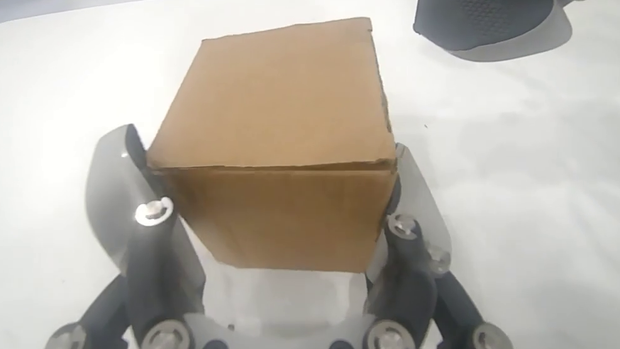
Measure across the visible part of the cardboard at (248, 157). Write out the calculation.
Actual size: about 7.6 cm
Edge pixels: (152, 169), (393, 140)
Apparent size = sqrt((393 - 152)^2 + (169 - 140)^2) = 243 px
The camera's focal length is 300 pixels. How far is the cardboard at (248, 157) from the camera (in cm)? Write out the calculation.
Distance from the camera = focal length * actual size / apparent size = 300 * 7.6 / 243 = 9.4 cm
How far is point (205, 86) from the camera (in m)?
0.120
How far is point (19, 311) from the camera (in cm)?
15.1
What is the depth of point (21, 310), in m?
0.151
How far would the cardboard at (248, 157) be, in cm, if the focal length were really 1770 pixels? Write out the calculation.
Distance from the camera = focal length * actual size / apparent size = 1770 * 7.6 / 243 = 55.4 cm
